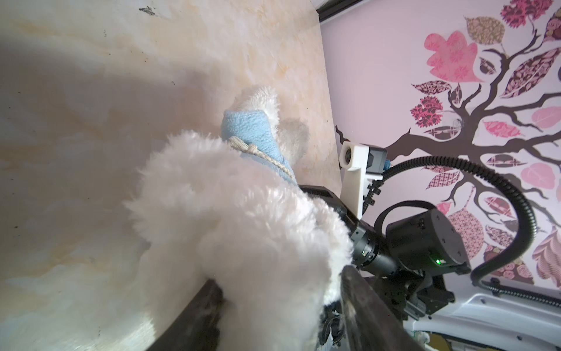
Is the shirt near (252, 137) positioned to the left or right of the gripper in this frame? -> left
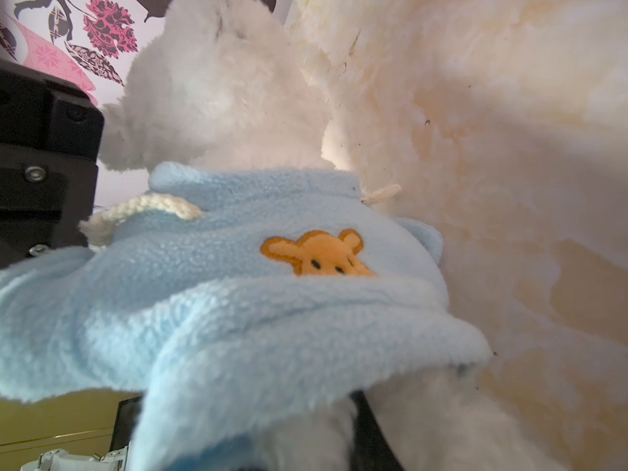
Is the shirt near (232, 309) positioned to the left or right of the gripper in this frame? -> left
